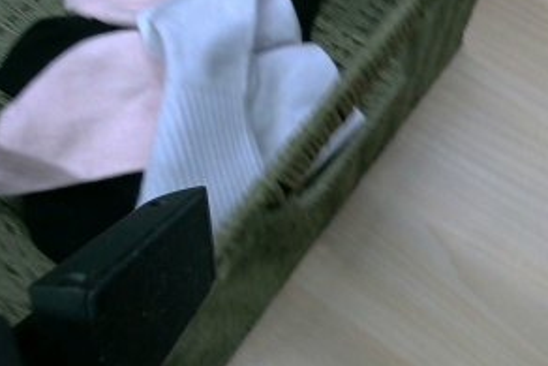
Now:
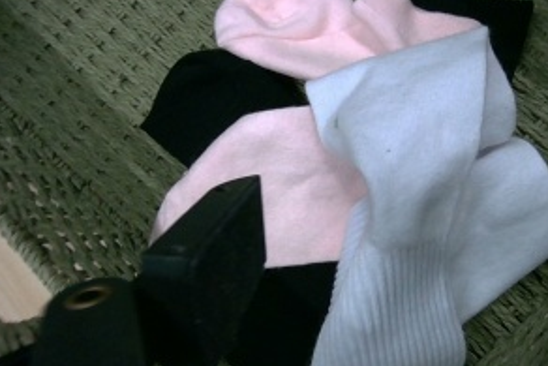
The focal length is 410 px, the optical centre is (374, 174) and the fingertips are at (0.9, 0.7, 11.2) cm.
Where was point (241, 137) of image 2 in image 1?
[76, 57]
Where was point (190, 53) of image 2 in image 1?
[41, 20]
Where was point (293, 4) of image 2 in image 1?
out of view
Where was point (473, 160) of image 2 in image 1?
[256, 38]
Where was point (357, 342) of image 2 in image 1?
[167, 179]
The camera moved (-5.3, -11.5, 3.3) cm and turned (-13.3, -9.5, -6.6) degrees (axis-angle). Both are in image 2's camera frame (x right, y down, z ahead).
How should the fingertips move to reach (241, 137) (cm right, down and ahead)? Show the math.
In image 1: (76, 57)
Lens distortion: small
Without the rotation = (76, 57) rotated by (13.3, 9.5, 6.6) degrees = (166, -68)
Disparity in y = -68 - 137 = -205 px
Pixels from centre = -68 - 174 = -242 px
Depth = (focal length · move down - pixels from centre · move ahead) / disparity = (410 · (-11.5) - (-242) · 3.3) / (-205) = (-4715 - (-798.6)) / (-205) = -3916.4 / (-205) = 19.1 cm
Right of the camera = (x - centre x) · depth / focal length = (241 - 374) · 19.1 / 410 = -6.2 cm
Down from the camera = (y - centre y) · depth / focal length = (137 - 174) · 19.1 / 410 = -1.7 cm
Offset = (right, down, depth) - fingertips = (-6.2, -1.7, 19.1) - (0.9, 0.7, 11.2) = (-7.1, -2.4, 7.9) cm
Between the fingers? no
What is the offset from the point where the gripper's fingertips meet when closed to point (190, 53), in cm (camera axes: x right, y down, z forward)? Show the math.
In image 1: (41, 20)
Lens distortion: small
Without the rotation = (41, 20) rotated by (13.3, 9.5, 6.6) degrees = (133, -111)
Disparity in y = -111 - 53 = -164 px
Pixels from centre = -111 - 174 = -285 px
Depth = (focal length · move down - pixels from centre · move ahead) / disparity = (410 · (-11.5) - (-285) · 3.3) / (-164) = (-4715 - (-940.5)) / (-164) = -3774.5 / (-164) = 23.0 cm
Right of the camera = (x - centre x) · depth / focal length = (190 - 374) · 23.0 / 410 = -10.3 cm
Down from the camera = (y - centre y) · depth / focal length = (53 - 174) · 23.0 / 410 = -6.8 cm
Offset = (right, down, depth) - fingertips = (-10.3, -6.8, 23.0) - (0.9, 0.7, 11.2) = (-11.2, -7.5, 11.8) cm
Between the fingers? no
